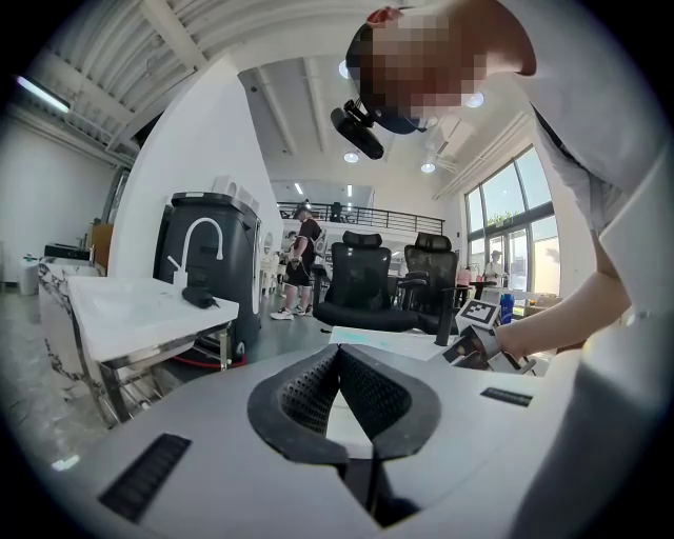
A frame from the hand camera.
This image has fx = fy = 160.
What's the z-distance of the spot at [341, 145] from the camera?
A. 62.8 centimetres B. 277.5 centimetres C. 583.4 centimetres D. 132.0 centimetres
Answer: C.
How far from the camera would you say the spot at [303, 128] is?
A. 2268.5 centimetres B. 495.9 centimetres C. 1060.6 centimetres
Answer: B.
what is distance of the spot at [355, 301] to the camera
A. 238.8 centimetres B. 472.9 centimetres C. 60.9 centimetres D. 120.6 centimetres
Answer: D.
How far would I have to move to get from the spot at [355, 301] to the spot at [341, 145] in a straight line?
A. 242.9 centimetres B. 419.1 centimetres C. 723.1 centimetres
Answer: C.
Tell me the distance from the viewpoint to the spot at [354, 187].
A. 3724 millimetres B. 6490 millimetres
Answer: B.
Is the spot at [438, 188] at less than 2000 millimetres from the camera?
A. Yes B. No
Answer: B.
